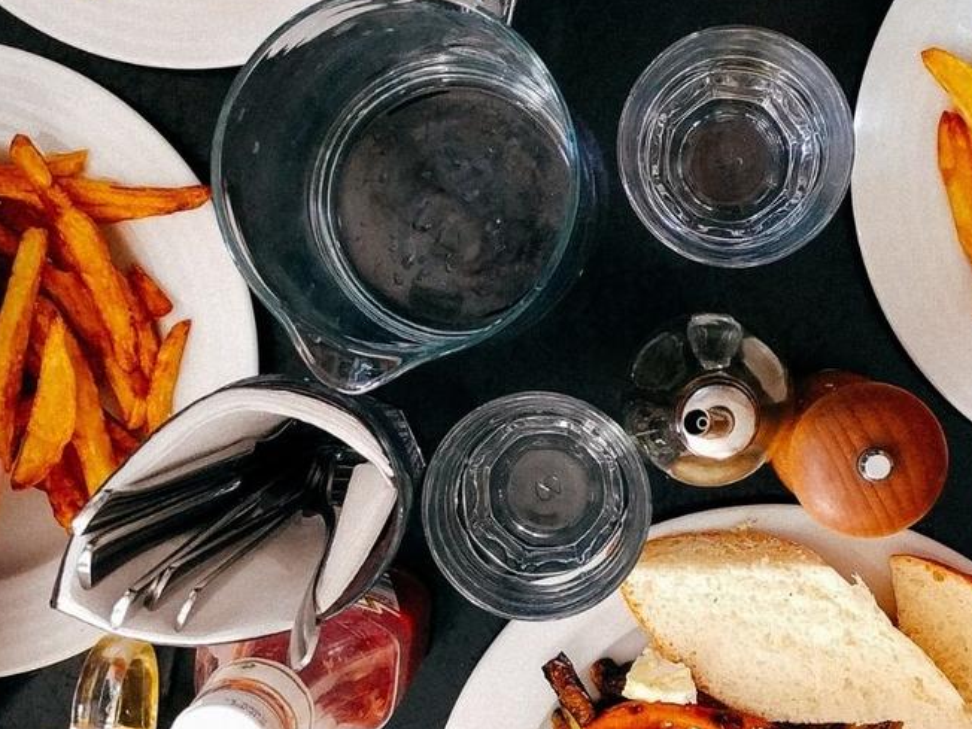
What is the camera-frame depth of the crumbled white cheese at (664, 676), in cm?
63.2
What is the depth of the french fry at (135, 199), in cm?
60.8
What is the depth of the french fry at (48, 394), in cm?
59.8
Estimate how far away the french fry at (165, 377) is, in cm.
61.7
